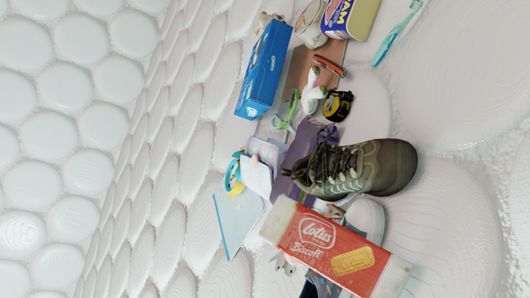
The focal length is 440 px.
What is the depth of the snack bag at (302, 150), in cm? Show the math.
Edges: (308, 116), (272, 203)
Actual span ≈ 18.4 cm
Span in pixels = √((308 − 272)² + (203 − 116)²) = 94 px
Distance = focal length × actual span / span in pixels = 440 × 18.4 / 94 = 86.1 cm
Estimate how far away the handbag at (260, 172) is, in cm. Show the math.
Edges: (271, 139), (254, 191)
Actual span ≈ 12.1 cm
Span in pixels = √((271 − 254)² + (191 − 139)²) = 55 px
Distance = focal length × actual span / span in pixels = 440 × 12.1 / 55 = 96.8 cm
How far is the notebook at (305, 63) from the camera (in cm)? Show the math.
Edges: (281, 101), (344, 40)
Actual span ≈ 19.6 cm
Span in pixels = √((344 − 281)² + (101 − 40)²) = 88 px
Distance = focal length × actual span / span in pixels = 440 × 19.6 / 88 = 98.0 cm
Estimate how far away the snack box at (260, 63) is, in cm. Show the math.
Edges: (278, 20), (250, 120)
Actual span ≈ 25.4 cm
Span in pixels = √((278 − 250)² + (120 − 20)²) = 104 px
Distance = focal length × actual span / span in pixels = 440 × 25.4 / 104 = 107.5 cm
